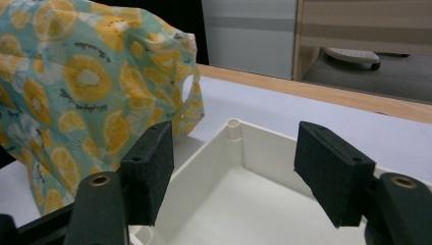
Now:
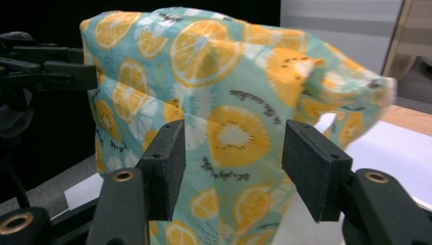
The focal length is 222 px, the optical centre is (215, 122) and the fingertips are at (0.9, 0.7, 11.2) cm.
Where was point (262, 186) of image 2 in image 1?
[116, 111]
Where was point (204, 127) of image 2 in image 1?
[60, 69]
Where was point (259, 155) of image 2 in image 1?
[108, 89]
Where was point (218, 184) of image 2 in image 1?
[85, 114]
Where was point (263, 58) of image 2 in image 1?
[93, 21]
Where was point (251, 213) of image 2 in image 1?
[115, 135]
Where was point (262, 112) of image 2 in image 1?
[98, 56]
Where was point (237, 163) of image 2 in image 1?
[96, 98]
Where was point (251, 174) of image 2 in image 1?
[107, 104]
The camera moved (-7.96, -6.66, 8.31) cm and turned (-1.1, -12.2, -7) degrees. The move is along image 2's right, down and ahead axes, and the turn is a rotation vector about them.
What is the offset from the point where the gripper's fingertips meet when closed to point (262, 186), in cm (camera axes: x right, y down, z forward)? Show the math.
Match in image 1: (116, 111)
Lens distortion: small
Corrected for the turn = (116, 111) rotated by (1.1, 12.2, 7) degrees = (170, 99)
Parallax in x = 170 - 262 = -92 px
Pixels from centre = 170 - 215 = -45 px
Depth = (focal length × move right - pixels from centre × move ahead) / parallax = (222 × (-7.96) - (-45) × 8.31) / (-92) = (-1767.12 - (-373.95)) / (-92) = -1393.17 / (-92) = 15.1 cm
Right of the camera = (x - centre x) × depth / focal length = (262 - 215) × 15.1 / 222 = 3.2 cm
Down from the camera = (y - centre y) × depth / focal length = (186 - 122) × 15.1 / 222 = 4.4 cm
Offset = (right, down, depth) - fingertips = (3.2, 4.4, 15.1) - (0.9, 0.7, 11.2) = (2.3, 3.7, 3.9) cm
Between the fingers? no
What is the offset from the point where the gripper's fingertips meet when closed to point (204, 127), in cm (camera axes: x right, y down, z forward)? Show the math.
Match in image 1: (60, 69)
Lens distortion: small
Corrected for the turn = (60, 69) rotated by (1.1, 12.2, 7) degrees = (128, 57)
Parallax in x = 128 - 204 = -76 px
Pixels from centre = 128 - 215 = -87 px
Depth = (focal length × move right - pixels from centre × move ahead) / parallax = (222 × (-7.96) - (-87) × 8.31) / (-76) = (-1767.12 - (-722.97)) / (-76) = -1044.15 / (-76) = 13.7 cm
Right of the camera = (x - centre x) × depth / focal length = (204 - 215) × 13.7 / 222 = -0.7 cm
Down from the camera = (y - centre y) × depth / focal length = (127 - 122) × 13.7 / 222 = 0.3 cm
Offset = (right, down, depth) - fingertips = (-0.7, 0.3, 13.7) - (0.9, 0.7, 11.2) = (-1.6, -0.4, 2.5) cm
Between the fingers? no
